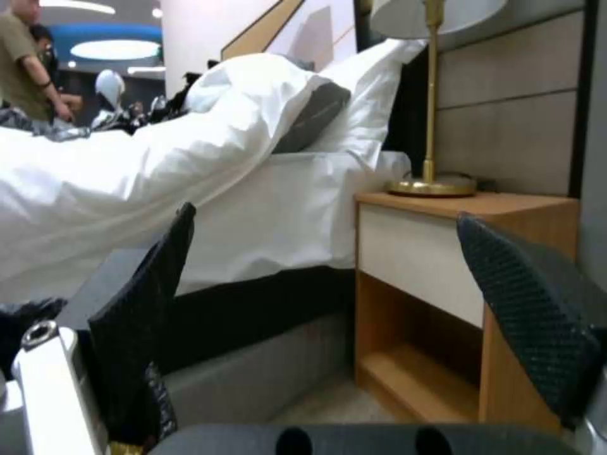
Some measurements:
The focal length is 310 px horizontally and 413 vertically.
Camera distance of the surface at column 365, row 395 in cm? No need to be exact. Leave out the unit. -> 77
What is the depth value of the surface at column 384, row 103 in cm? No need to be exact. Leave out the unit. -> 85
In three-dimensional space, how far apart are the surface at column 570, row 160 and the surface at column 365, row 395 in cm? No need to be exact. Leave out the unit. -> 61
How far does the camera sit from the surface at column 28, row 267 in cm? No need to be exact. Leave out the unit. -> 44
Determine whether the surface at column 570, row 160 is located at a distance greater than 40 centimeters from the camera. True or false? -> True.
